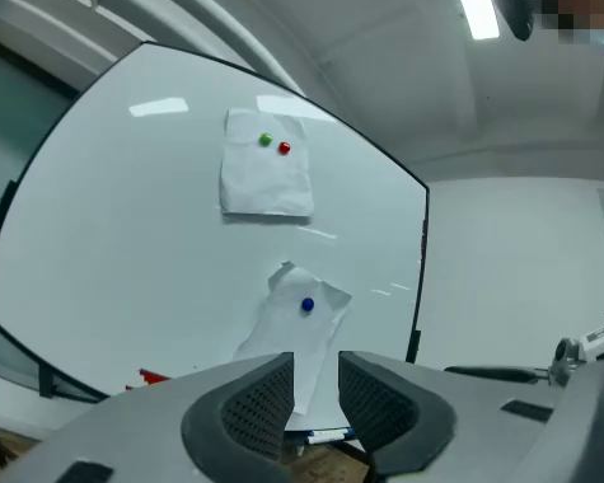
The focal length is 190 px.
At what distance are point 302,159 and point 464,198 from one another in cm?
167.2

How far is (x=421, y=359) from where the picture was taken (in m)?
1.027

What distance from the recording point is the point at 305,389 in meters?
0.354

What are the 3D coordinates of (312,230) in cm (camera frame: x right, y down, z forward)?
(2.4, -2.6, 45.4)

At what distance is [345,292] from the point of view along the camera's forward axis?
448mm

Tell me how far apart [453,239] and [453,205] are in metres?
0.359

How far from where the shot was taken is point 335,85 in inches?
70.72

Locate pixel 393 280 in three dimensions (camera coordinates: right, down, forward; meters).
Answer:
(0.272, 0.113, 0.524)

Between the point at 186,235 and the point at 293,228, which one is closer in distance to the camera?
the point at 186,235

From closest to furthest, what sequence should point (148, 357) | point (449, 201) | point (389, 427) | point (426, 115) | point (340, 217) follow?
point (389, 427), point (148, 357), point (340, 217), point (449, 201), point (426, 115)

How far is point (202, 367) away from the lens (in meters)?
0.298

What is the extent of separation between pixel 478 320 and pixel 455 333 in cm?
17.7

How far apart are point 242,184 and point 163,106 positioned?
1.003 ft

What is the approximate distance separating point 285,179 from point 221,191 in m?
0.148

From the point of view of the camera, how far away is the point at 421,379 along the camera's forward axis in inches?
2.42

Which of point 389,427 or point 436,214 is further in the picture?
point 436,214

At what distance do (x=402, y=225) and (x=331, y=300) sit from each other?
366 mm

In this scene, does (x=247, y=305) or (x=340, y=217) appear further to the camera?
(x=340, y=217)

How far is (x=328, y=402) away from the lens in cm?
36.7

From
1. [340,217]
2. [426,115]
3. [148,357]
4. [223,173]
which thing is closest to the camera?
[148,357]

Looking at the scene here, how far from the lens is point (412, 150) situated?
2.086m

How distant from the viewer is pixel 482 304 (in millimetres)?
922

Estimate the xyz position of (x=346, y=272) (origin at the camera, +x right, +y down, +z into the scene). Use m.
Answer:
(0.111, 0.077, 0.465)
